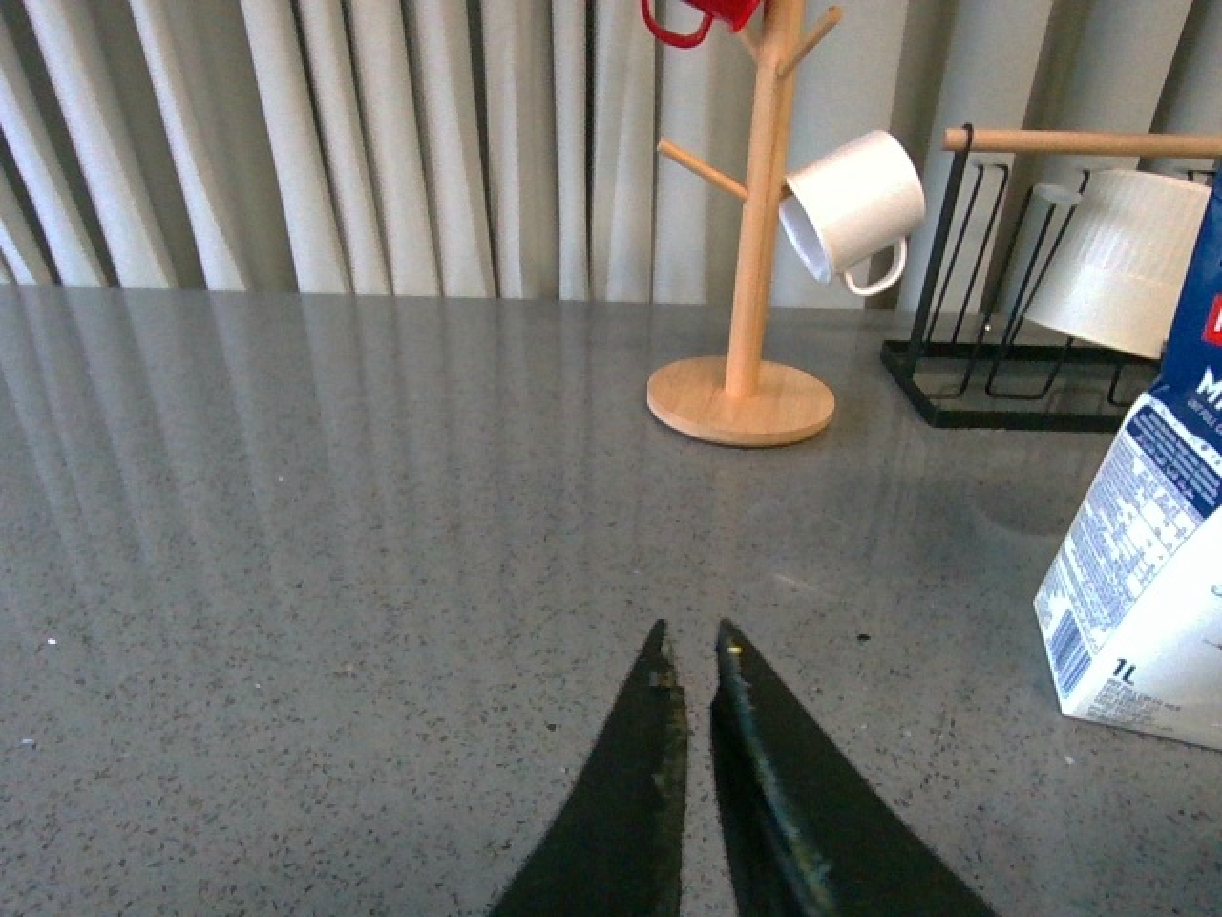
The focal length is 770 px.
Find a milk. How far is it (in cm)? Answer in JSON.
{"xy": [1146, 556], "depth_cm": 25.8}
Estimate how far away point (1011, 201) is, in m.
0.670
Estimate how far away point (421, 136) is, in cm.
65.2
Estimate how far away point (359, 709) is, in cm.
28.2
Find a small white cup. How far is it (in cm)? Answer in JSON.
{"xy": [854, 209], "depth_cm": 43.4}
